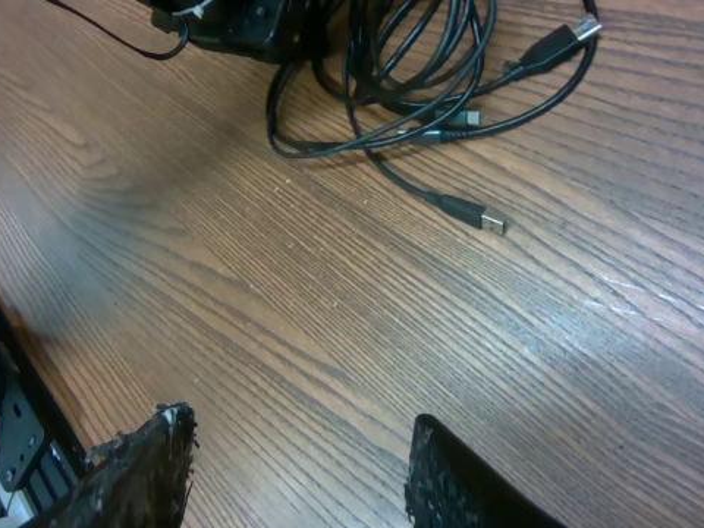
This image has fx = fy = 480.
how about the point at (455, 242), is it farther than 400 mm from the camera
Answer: No.
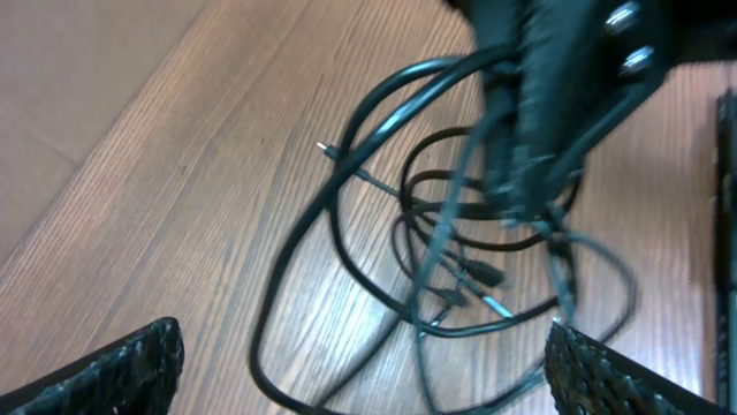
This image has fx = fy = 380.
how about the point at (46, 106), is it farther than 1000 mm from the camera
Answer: No.
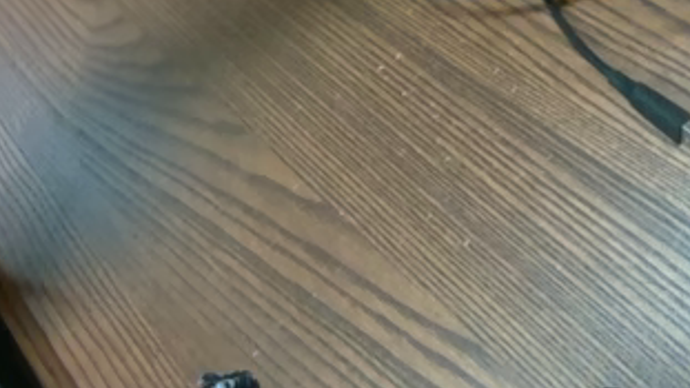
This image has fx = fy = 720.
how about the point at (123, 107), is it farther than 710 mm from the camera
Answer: No.
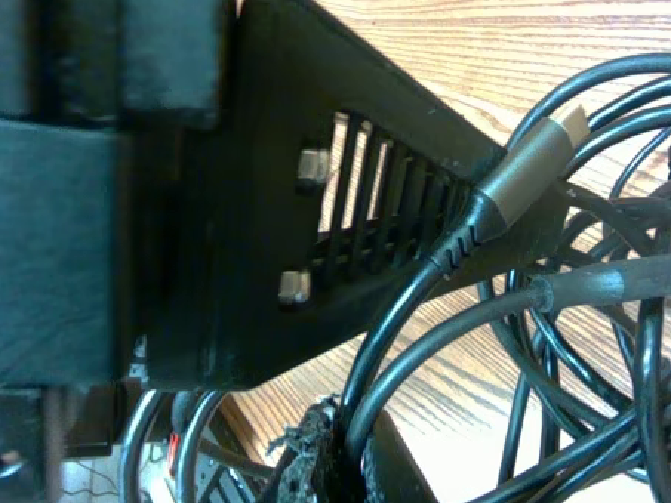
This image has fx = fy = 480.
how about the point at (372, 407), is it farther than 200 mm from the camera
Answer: No.
